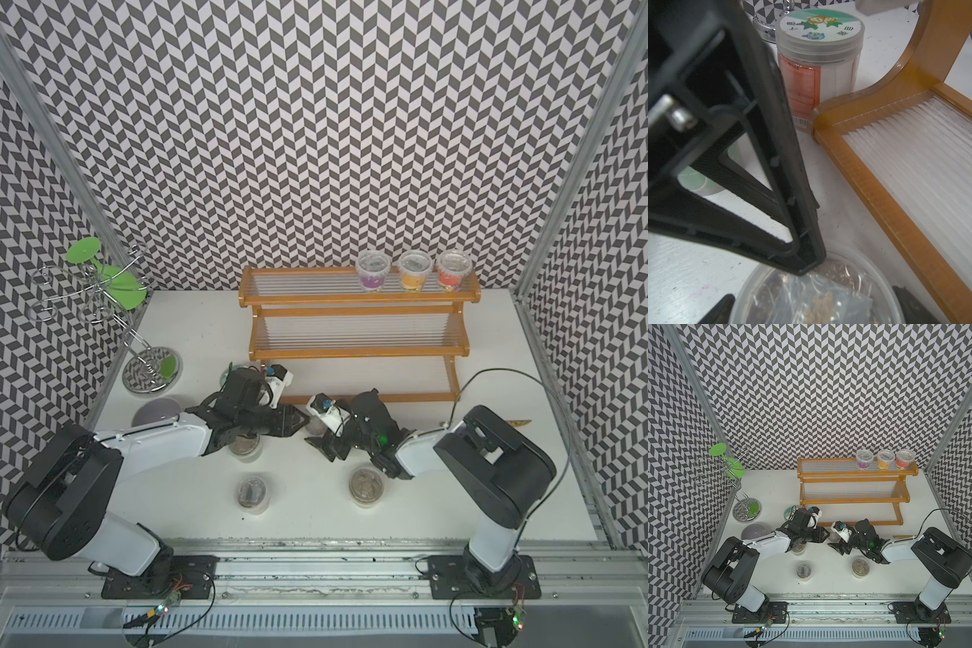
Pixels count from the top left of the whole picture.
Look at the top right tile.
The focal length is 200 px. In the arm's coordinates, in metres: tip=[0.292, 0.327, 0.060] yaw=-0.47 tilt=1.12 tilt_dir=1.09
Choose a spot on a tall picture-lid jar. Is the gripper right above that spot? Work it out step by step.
Tall picture-lid jar: pixel (821, 55)
Going straight down, the gripper lands at: (809, 298)
Gap right in the picture ≈ 0.012 m
Gap up in the picture ≈ 0.171 m
Picture right, in the arm's axes = (cos(yaw), sin(yaw)) = (cos(-0.47), sin(-0.47)) = (0.892, -0.453)
Picture up, in the arm's axes = (-sin(yaw), cos(yaw)) = (0.453, 0.892)
Move = gap right × picture right + gap up × picture up = 0.012 × (0.892, -0.453) + 0.171 × (0.453, 0.892) = (0.088, 0.147) m
Goal = tip + move = (0.292, 0.327) + (0.088, 0.147) = (0.380, 0.474) m
Distance to move = √(0.088² + 0.147²) = 0.171 m
Lined up (within 0.02 m)? 0.171 ≥ 0.02, so no
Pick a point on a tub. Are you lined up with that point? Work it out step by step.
Tub: pixel (817, 319)
Going straight down, the gripper lands at: (809, 298)
Gap right in the picture ≈ 0.004 m
Gap up in the picture ≈ -0.007 m
Picture right, in the arm's axes = (cos(yaw), sin(yaw)) = (cos(-0.47), sin(-0.47)) = (0.892, -0.453)
Picture up, in the arm's axes = (-sin(yaw), cos(yaw)) = (0.453, 0.892)
Move = gap right × picture right + gap up × picture up = 0.004 × (0.892, -0.453) + (-0.007) × (0.453, 0.892) = (0.000, -0.008) m
Goal = tip + move = (0.292, 0.327) + (0.000, -0.008) = (0.292, 0.319) m
Distance to move = √(0.000² + (-0.008)²) = 0.008 m
Lined up (within 0.02 m)? 0.008 < 0.02, so yes
